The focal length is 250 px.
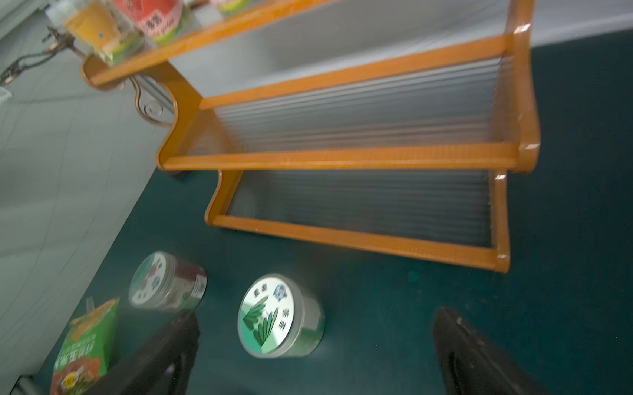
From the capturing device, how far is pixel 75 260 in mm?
627

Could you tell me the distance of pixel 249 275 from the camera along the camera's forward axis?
17.54 inches

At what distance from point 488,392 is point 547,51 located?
1.851ft

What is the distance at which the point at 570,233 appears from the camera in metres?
0.298

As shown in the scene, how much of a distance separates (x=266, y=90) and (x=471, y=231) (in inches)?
14.37

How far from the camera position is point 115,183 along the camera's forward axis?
27.27 inches

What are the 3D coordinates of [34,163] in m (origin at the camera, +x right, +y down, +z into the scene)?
(-0.647, -0.073, 0.555)

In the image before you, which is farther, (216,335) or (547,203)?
(216,335)

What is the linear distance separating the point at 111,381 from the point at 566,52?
62.8 cm

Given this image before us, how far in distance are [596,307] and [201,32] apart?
1.547ft

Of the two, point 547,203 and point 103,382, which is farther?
point 547,203

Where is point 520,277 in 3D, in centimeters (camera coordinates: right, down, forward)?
(23.5, 8.6, 29.9)

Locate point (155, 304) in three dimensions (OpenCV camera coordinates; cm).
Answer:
(-26.0, 16.0, 40.5)

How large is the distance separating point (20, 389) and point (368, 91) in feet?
2.911

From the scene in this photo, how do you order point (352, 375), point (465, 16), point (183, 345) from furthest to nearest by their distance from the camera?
point (465, 16), point (352, 375), point (183, 345)

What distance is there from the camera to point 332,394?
31.8 centimetres

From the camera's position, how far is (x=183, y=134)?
0.429m

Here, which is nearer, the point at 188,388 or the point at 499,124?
the point at 499,124

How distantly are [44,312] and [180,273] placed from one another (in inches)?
17.66

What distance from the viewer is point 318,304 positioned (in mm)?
362

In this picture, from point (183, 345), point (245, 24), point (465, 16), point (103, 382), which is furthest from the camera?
point (465, 16)

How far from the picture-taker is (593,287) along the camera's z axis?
10.69 inches

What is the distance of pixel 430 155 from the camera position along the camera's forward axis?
9.33 inches
